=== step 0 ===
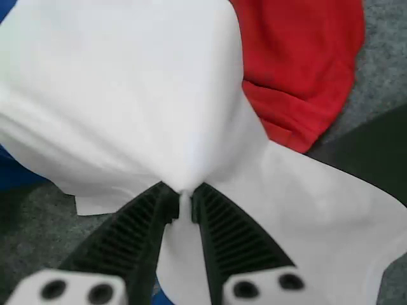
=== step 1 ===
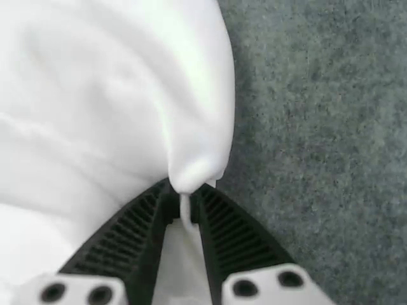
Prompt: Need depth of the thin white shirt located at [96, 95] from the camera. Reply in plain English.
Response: About 13.2 cm from the camera.

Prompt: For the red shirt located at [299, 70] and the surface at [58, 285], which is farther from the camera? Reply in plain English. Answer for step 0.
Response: Farther: the red shirt located at [299, 70]

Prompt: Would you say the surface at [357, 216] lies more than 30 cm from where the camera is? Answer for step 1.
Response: No

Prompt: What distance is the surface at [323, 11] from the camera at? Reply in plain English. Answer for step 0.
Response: I'd say 23.0 cm.

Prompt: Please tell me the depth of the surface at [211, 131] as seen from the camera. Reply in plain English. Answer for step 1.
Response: That's 13.1 cm.

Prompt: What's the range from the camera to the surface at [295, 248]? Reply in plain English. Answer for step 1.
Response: Around 14.2 cm.

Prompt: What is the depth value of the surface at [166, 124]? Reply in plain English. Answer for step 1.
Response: The surface at [166, 124] sits about 13.2 cm away.

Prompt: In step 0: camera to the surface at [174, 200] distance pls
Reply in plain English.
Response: That's 12.3 cm.

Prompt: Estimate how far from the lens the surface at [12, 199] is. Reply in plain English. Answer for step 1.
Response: Close to 12.8 cm.

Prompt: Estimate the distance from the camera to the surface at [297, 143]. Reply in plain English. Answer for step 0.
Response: It's roughly 23.2 cm from the lens.

